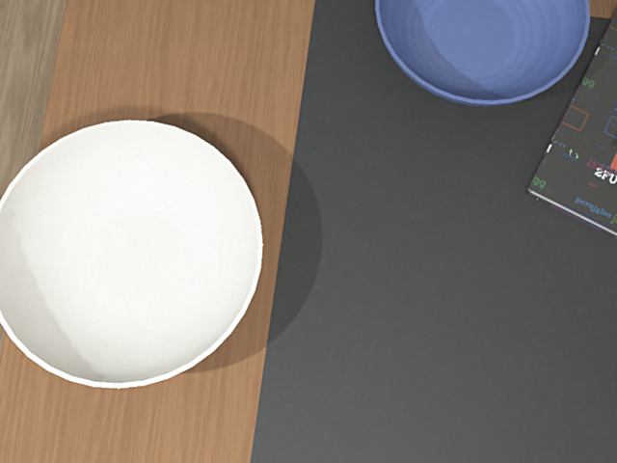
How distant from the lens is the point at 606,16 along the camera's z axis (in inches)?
26.27

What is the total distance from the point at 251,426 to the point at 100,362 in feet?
0.383

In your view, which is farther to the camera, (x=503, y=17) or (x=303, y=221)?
(x=503, y=17)

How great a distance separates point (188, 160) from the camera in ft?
1.949

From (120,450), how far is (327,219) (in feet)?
0.751

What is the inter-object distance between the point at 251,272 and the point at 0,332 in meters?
0.970

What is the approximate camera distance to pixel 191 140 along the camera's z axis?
0.578 metres

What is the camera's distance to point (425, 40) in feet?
2.144

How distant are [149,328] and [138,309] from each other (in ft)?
0.058

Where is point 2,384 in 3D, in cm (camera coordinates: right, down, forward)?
(-22.4, 11.2, 58.0)

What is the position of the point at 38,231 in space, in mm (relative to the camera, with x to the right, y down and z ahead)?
(-201, 0, 588)

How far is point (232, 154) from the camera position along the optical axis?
0.631m

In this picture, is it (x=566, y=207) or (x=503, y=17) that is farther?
(x=503, y=17)

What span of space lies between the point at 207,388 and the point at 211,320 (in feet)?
0.169

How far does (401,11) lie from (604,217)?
0.231m

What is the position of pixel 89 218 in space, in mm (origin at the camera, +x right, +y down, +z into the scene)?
(-168, -10, 608)

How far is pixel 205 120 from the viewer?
63.9 cm

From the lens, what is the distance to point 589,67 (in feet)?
2.109

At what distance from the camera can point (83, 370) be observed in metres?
0.543

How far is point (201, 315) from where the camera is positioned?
1.908 ft
